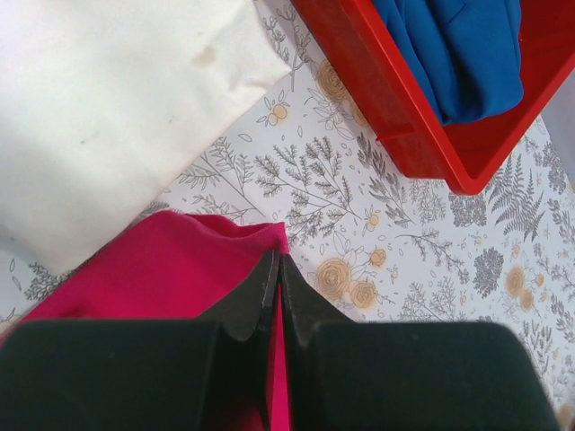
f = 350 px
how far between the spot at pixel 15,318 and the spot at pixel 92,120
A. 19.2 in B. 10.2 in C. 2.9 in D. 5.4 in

D

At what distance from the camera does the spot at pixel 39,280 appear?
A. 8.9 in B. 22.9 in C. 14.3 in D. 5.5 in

A

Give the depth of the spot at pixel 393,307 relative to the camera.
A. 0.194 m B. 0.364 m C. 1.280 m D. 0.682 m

B

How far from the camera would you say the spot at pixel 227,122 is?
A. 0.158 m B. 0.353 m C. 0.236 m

C

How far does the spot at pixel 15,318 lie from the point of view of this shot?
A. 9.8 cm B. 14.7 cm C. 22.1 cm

C

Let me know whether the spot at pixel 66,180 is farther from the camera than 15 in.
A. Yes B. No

B

